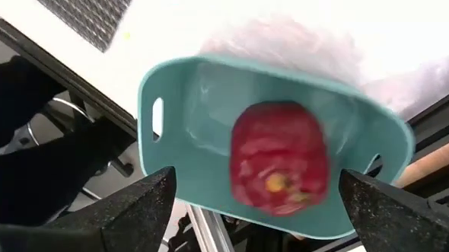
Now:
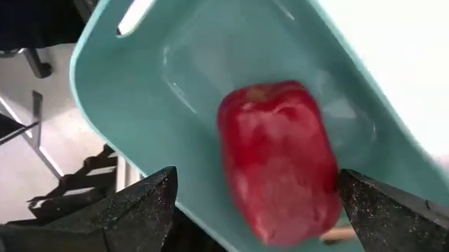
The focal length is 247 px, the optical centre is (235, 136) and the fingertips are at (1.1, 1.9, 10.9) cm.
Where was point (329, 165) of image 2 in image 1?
[320, 152]
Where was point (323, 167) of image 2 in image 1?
[314, 151]
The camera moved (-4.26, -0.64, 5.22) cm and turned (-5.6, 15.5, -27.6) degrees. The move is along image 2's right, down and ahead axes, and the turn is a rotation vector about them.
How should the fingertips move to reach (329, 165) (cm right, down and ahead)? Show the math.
In image 1: (320, 152)
Lens distortion: small
Without the rotation = (320, 152) rotated by (5.6, -15.5, 27.6) degrees = (242, 149)
Disparity in x = 242 - 329 = -87 px
Pixels from centre = 242 - 235 = 7 px
Depth = (focal length · move right - pixels from centre · move ahead) / disparity = (247 · (-4.26) - 7 · 5.22) / (-87) = (-1052.22 - 36.54) / (-87) = -1088.76 / (-87) = 12.5 cm
Right of the camera = (x - centre x) · depth / focal length = (329 - 235) · 12.5 / 247 = 4.8 cm
Down from the camera = (y - centre y) · depth / focal length = (165 - 136) · 12.5 / 247 = 1.5 cm
Offset = (right, down, depth) - fingertips = (4.8, 1.5, 12.5) - (1.1, 1.9, 10.9) = (3.7, -0.4, 1.6) cm
Between the fingers? no
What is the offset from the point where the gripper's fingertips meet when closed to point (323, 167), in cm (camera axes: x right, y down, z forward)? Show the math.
In image 1: (314, 151)
Lens distortion: small
Without the rotation = (314, 151) rotated by (5.6, -15.5, 27.6) degrees = (237, 145)
Disparity in x = 237 - 323 = -86 px
Pixels from centre = 237 - 235 = 2 px
Depth = (focal length · move right - pixels from centre · move ahead) / disparity = (247 · (-4.26) - 2 · 5.22) / (-86) = (-1052.22 - 10.44) / (-86) = -1062.66 / (-86) = 12.4 cm
Right of the camera = (x - centre x) · depth / focal length = (323 - 235) · 12.4 / 247 = 4.4 cm
Down from the camera = (y - centre y) · depth / focal length = (167 - 136) · 12.4 / 247 = 1.6 cm
Offset = (right, down, depth) - fingertips = (4.4, 1.6, 12.4) - (1.1, 1.9, 10.9) = (3.3, -0.3, 1.5) cm
Between the fingers? maybe
